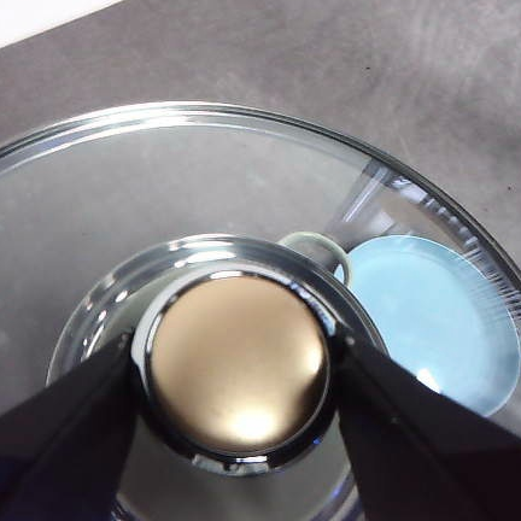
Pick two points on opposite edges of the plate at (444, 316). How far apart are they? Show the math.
Real span ≈ 20.0 cm
Edges: (389, 235), (497, 410)
Apparent span = √((497 − 389)² + (410 − 235)²) = 206 px
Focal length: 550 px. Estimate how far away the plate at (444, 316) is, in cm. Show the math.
Distance from the camera = focal length × real span / apparent span = 550 × 20.0 / 206 = 53.4 cm
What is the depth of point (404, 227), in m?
0.650
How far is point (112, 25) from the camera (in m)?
0.755
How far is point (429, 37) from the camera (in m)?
0.818
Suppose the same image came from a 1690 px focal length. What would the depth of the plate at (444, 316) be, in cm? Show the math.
Distance from the camera = focal length × real span / apparent span = 1690 × 20.0 / 206 = 164.1 cm
